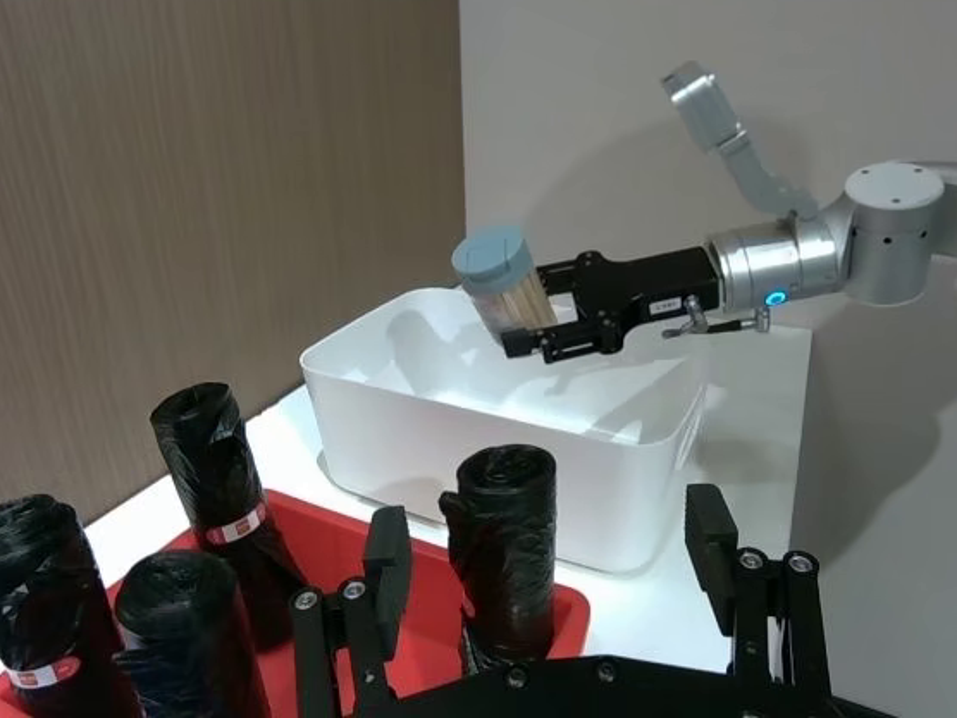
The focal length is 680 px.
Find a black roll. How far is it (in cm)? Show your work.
Pixel: (500, 515)
Endpoints: (450, 558), (553, 558)
Span in pixels = 553 - 450 = 103 px
Actual span ~ 4.9 cm
Depth = focal length * actual span / span in pixels = 680 * 4.9 / 103 = 32.3 cm
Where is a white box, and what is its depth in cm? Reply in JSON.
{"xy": [603, 407], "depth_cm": 64.2}
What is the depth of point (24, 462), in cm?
46.8
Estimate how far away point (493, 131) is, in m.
0.93
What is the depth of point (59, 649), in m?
0.28
